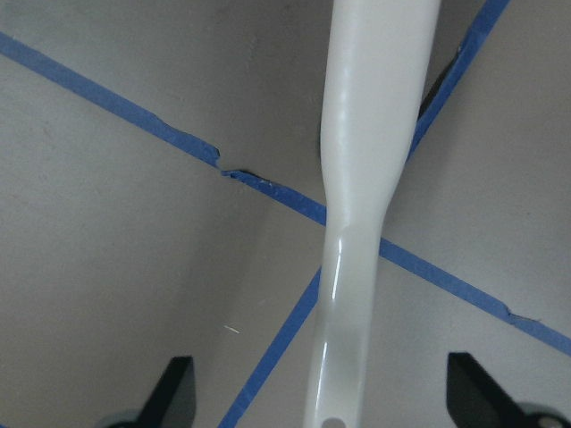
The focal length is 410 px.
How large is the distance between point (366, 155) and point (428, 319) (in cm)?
13.2

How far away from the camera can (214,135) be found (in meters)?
0.217

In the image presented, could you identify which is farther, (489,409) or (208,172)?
(208,172)

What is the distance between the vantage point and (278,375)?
26.2 centimetres

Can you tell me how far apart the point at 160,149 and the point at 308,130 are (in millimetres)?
79

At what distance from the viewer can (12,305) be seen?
25.2 cm

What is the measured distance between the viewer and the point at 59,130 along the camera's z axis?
21.9 cm

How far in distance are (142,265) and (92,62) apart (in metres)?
0.112

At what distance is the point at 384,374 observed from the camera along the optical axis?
0.260 metres

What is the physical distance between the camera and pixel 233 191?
22.6cm

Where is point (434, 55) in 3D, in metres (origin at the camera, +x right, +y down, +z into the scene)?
(0.074, -0.078, 0.202)

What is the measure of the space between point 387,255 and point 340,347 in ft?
0.264

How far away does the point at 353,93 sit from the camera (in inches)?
6.23

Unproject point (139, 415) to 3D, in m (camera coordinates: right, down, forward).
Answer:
(-0.037, 0.052, 0.107)

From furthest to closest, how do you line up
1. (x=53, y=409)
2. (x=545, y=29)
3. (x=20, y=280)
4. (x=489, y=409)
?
1. (x=53, y=409)
2. (x=20, y=280)
3. (x=545, y=29)
4. (x=489, y=409)

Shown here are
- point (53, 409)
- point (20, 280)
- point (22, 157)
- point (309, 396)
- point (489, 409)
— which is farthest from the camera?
point (53, 409)

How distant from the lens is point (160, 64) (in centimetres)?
20.8

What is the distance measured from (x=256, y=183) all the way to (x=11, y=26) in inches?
5.67

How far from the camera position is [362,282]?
171 millimetres

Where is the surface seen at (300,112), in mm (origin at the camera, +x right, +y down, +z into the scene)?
(8, -53, 213)

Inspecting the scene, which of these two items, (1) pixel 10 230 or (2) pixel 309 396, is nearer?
(2) pixel 309 396

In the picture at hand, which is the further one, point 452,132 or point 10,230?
point 10,230

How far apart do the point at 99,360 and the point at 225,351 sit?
0.080m
